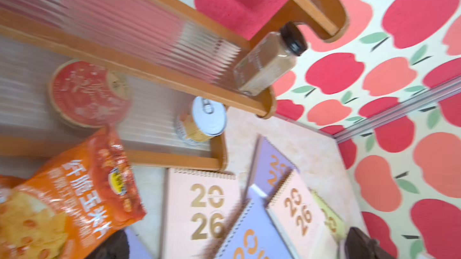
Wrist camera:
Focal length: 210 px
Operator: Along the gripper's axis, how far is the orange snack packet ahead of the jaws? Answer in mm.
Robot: 83
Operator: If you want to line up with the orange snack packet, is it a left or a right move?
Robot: left
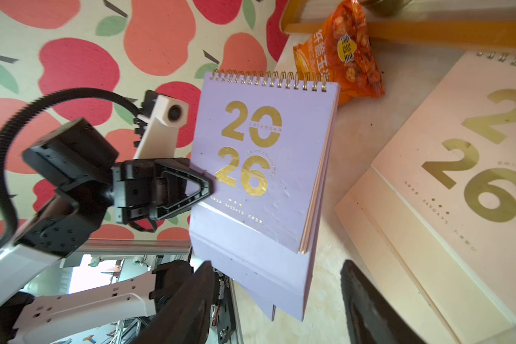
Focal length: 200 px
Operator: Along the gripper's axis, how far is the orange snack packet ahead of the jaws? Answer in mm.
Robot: 230
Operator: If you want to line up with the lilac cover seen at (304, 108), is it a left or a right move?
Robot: right
